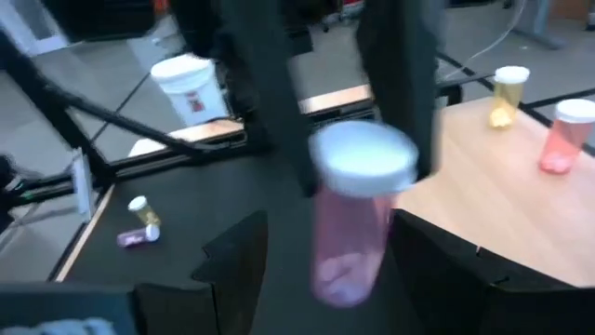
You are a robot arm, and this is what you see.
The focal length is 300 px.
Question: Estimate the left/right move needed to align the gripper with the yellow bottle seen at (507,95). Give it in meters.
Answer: 0.201 m right

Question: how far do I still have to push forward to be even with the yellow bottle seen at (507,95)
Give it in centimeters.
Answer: 21.6 cm

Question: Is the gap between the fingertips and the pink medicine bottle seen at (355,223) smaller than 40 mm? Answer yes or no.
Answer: yes

